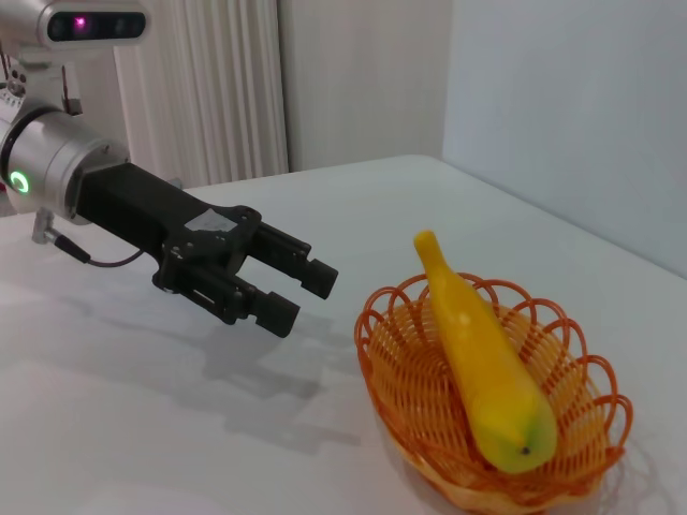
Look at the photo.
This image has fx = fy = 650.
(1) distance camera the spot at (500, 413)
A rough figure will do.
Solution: 27 centimeters
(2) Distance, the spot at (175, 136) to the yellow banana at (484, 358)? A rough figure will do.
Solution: 128 centimeters
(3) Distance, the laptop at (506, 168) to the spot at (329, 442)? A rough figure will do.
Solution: I don't see the laptop anywhere in the frame.
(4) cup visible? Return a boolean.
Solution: False
